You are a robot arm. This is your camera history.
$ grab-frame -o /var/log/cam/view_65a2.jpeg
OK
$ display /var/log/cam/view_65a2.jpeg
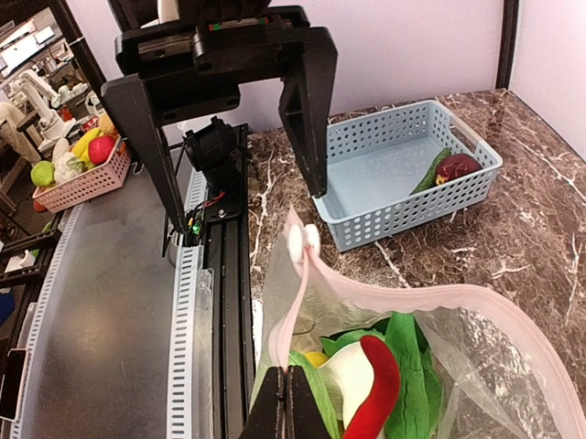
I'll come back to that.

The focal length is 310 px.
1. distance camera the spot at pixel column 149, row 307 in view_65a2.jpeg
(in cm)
I'd say 46.2 cm.
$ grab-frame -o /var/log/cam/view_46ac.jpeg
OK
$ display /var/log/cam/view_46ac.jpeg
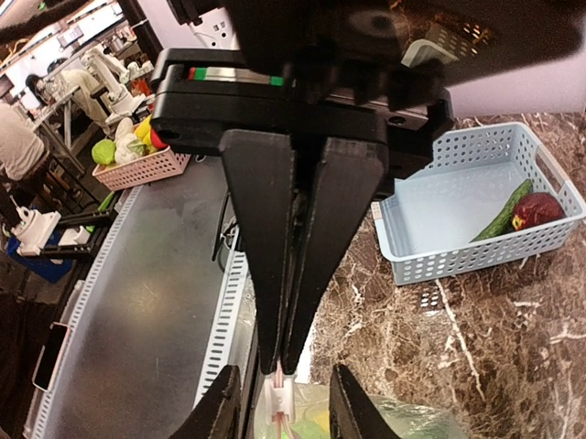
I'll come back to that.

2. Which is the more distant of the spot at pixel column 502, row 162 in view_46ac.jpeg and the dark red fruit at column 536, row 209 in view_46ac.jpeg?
Farther: the spot at pixel column 502, row 162 in view_46ac.jpeg
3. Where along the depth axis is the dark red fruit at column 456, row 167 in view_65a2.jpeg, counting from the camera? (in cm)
I'd estimate 41.6 cm.
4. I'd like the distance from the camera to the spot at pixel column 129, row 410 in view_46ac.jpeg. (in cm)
Depth: 38.4 cm.
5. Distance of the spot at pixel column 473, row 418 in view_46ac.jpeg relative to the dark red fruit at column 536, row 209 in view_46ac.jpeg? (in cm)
Somewhere around 26.9 cm.
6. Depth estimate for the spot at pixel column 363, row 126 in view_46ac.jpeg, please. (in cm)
Roughly 8.4 cm.
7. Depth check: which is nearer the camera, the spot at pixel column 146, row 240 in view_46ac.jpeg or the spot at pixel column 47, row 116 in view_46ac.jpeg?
The spot at pixel column 146, row 240 in view_46ac.jpeg sits closer.
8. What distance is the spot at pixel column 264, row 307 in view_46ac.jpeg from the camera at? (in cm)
The camera is 9.1 cm from the spot at pixel column 264, row 307 in view_46ac.jpeg.
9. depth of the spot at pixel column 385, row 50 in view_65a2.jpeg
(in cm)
62.5 cm.
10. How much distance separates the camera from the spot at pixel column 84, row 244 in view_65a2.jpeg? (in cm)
60.1 cm or so.
